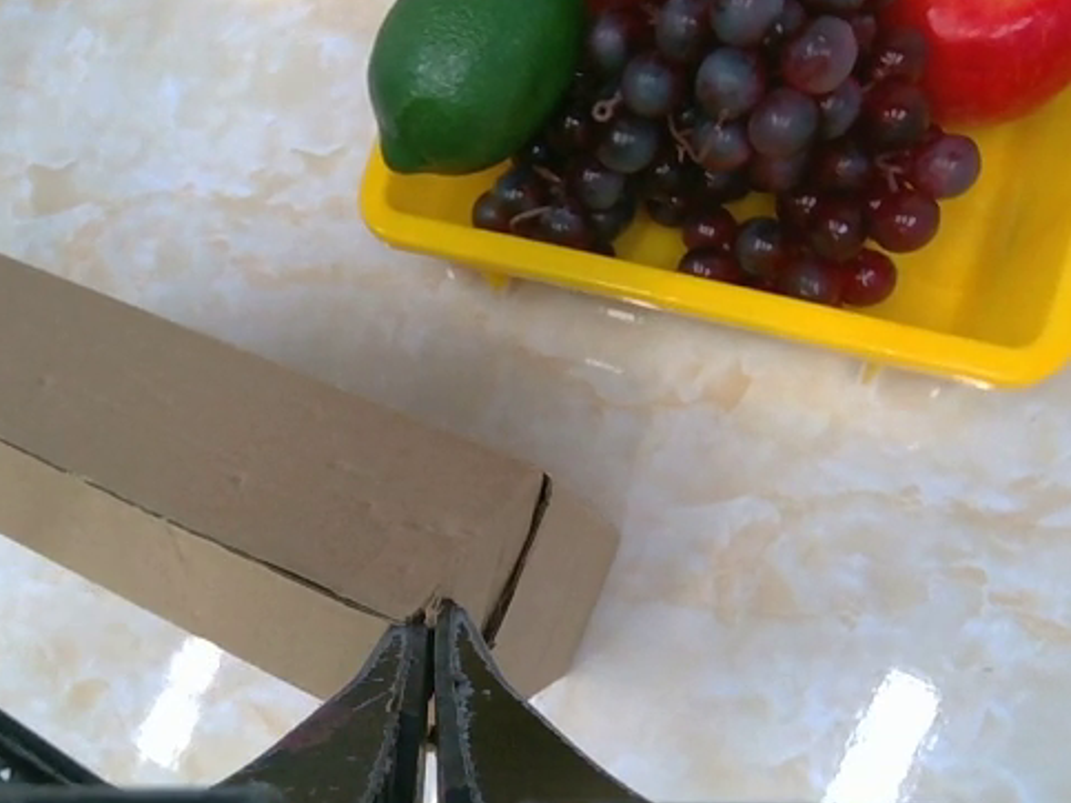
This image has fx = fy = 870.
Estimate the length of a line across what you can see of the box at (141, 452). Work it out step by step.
Physical size ≈ 6.5 cm
Opposite edges: (92, 577), (190, 331)
Size in the image = √((190 - 92)² + (577 - 331)²) = 265 px
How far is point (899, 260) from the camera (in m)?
0.33
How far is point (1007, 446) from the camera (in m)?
0.32
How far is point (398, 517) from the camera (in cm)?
17.5
